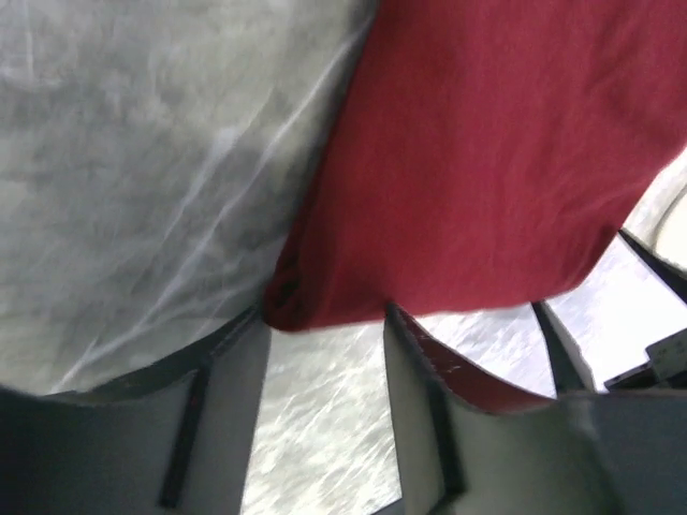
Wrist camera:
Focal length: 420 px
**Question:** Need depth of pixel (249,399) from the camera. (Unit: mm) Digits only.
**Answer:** 106

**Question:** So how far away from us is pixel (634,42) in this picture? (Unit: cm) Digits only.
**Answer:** 16.8

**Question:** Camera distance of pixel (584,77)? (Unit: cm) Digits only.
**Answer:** 16.8

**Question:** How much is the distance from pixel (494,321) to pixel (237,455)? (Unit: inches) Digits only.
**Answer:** 10.0

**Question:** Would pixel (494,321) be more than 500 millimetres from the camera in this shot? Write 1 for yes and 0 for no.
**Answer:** 0

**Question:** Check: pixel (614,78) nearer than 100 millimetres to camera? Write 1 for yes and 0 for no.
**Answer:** 0

